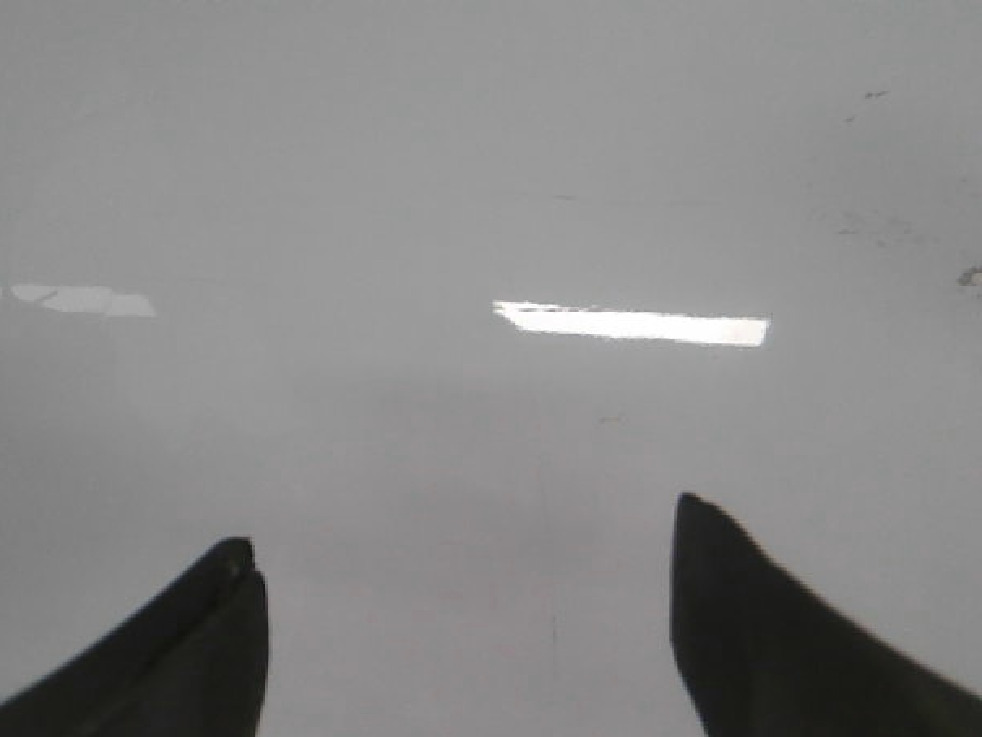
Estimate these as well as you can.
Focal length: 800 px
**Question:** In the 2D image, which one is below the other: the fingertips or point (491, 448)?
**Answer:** the fingertips

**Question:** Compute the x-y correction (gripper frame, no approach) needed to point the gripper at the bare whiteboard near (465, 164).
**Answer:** left: 0.2 centimeters, up: 3.1 centimeters

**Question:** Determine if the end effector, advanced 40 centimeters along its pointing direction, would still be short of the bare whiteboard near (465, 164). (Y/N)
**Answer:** N

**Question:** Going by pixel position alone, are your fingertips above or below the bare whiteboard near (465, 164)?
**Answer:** below

